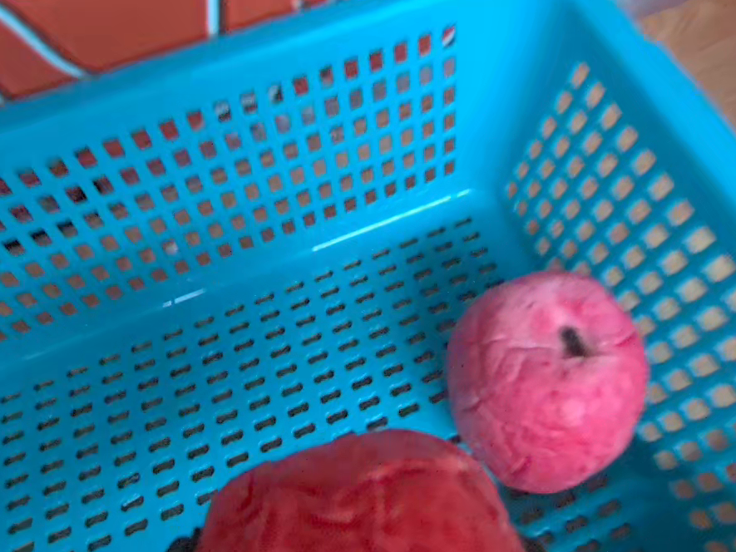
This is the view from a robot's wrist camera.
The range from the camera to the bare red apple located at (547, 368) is 0.181 m.
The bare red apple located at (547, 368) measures 0.067 m across.
